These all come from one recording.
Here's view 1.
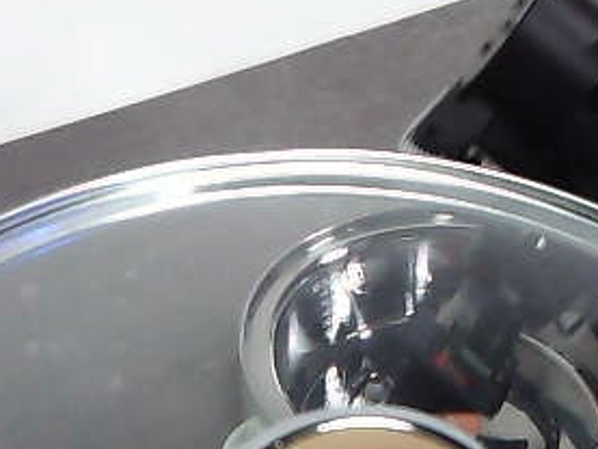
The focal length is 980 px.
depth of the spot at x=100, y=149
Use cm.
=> Approx. 93.9 cm.
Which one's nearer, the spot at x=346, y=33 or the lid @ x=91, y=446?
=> The lid @ x=91, y=446.
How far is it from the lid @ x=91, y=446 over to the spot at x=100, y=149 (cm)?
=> Approx. 76.7 cm.
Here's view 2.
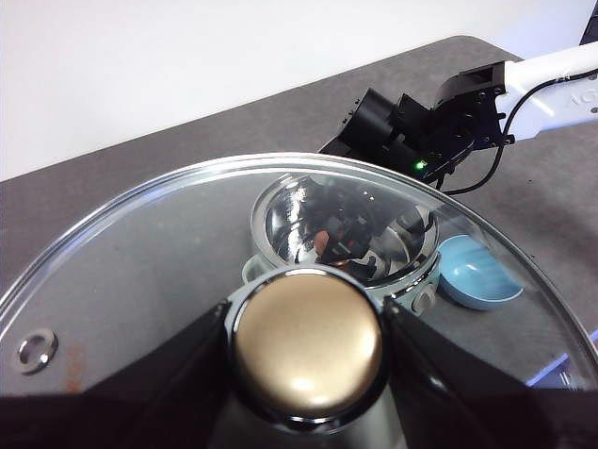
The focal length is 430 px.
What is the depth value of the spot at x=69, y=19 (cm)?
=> Approx. 72.3 cm.
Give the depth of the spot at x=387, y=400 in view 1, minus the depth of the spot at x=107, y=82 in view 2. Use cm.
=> -56.0 cm.
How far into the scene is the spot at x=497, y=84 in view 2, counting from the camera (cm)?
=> Approx. 39.2 cm.
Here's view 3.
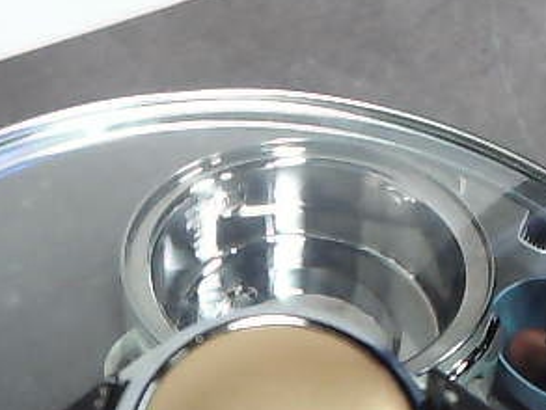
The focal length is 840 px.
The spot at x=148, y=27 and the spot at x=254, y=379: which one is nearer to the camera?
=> The spot at x=254, y=379.
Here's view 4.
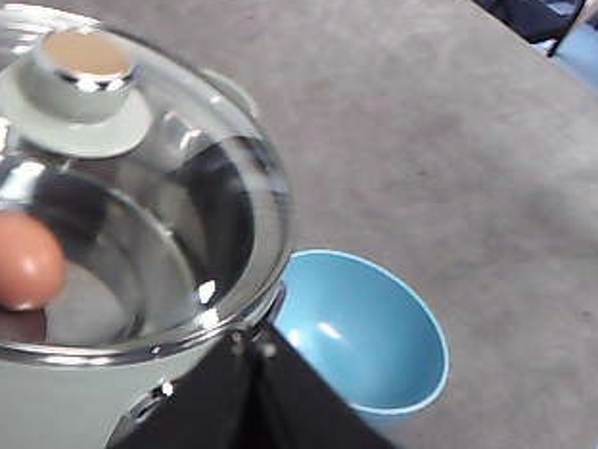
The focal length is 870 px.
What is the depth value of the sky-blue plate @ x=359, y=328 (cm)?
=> Approx. 55.6 cm.
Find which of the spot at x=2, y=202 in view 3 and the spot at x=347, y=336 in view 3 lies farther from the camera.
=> The spot at x=2, y=202 in view 3.
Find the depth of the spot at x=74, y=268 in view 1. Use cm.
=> Approx. 20.5 cm.
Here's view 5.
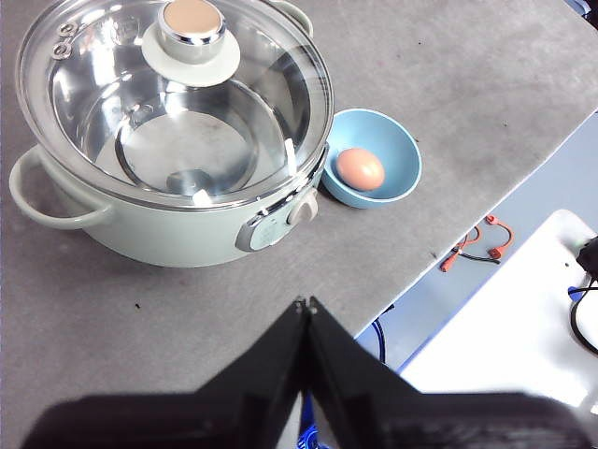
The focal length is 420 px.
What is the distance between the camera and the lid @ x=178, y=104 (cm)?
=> Approx. 43.3 cm.
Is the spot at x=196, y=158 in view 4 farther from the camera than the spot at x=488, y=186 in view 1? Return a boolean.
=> True
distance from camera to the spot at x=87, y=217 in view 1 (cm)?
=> Approx. 20.7 cm.
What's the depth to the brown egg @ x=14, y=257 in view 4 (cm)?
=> Approx. 41.2 cm.
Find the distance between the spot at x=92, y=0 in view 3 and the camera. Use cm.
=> Approx. 97.1 cm.
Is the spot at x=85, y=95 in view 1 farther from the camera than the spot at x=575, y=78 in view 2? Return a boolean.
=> True
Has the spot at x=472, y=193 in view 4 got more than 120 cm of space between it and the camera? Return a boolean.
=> False
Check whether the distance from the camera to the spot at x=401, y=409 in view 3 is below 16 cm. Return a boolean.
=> True
